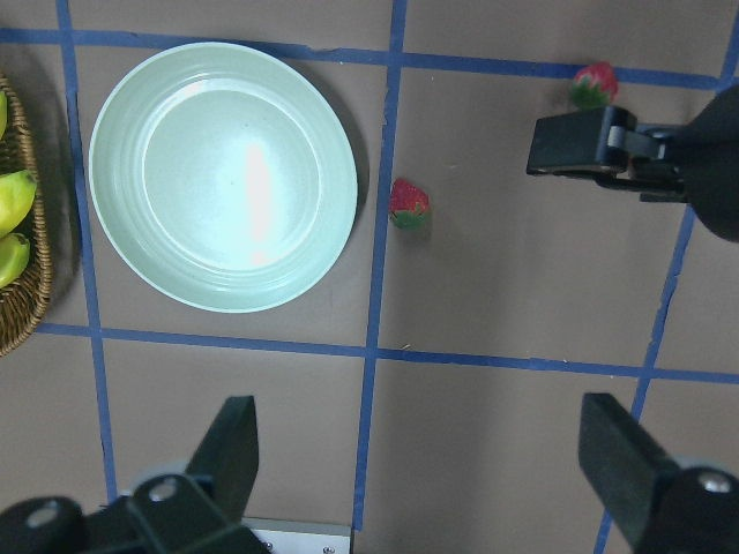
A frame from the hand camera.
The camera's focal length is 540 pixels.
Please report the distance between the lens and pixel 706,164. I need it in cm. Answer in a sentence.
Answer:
The camera is 22.8 centimeters from pixel 706,164.
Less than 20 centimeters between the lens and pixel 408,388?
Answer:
No
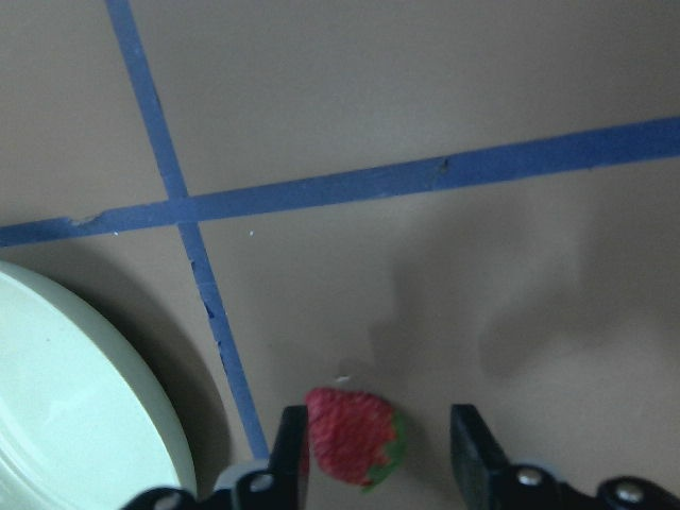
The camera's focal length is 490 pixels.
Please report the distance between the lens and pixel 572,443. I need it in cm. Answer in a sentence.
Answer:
The camera is 16.1 centimeters from pixel 572,443.
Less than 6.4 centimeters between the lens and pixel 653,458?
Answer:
No
